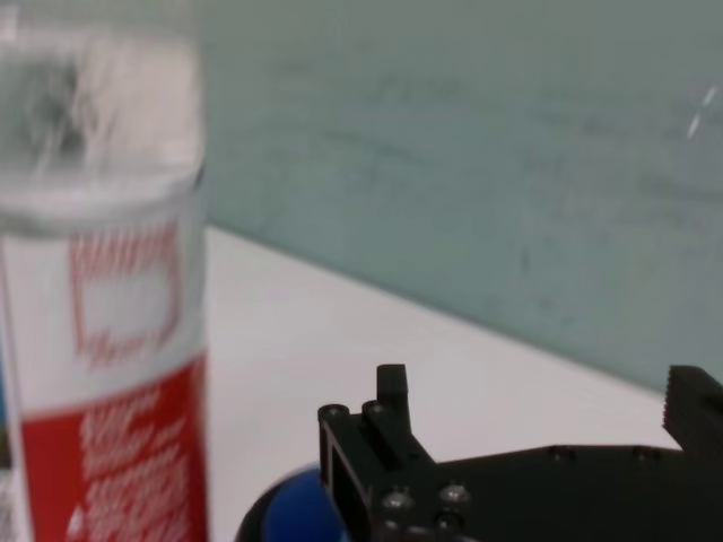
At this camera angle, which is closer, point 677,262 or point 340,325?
point 677,262

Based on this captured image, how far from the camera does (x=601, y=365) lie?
14.54 inches

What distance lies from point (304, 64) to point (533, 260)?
0.238 meters

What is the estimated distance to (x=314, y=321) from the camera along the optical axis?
16.59 inches

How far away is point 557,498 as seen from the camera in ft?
0.356

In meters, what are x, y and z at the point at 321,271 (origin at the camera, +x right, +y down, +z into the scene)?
(-0.039, -0.007, 0.522)

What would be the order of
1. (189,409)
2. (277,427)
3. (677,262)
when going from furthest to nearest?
(677,262)
(277,427)
(189,409)

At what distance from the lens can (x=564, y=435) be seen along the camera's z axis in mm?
302

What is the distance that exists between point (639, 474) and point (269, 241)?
0.493 metres

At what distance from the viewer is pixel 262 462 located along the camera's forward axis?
271 millimetres

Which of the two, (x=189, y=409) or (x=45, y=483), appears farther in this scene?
(x=189, y=409)

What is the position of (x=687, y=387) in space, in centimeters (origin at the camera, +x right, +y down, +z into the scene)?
(7.2, 2.5, 15.8)

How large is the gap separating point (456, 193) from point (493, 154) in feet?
0.120

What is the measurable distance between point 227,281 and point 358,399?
7.78 inches

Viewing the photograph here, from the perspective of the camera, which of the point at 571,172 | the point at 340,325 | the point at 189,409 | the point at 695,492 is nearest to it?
the point at 695,492

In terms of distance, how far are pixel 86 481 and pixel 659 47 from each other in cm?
30.3

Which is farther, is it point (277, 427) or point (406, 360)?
point (406, 360)

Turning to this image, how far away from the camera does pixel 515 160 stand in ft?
1.268

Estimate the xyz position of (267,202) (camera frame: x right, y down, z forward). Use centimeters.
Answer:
(-8.8, -6.5, 57.6)

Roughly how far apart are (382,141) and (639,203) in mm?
184

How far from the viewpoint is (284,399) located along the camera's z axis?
32.3 cm

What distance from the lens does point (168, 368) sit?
0.135 m

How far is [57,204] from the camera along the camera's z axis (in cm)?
11.2
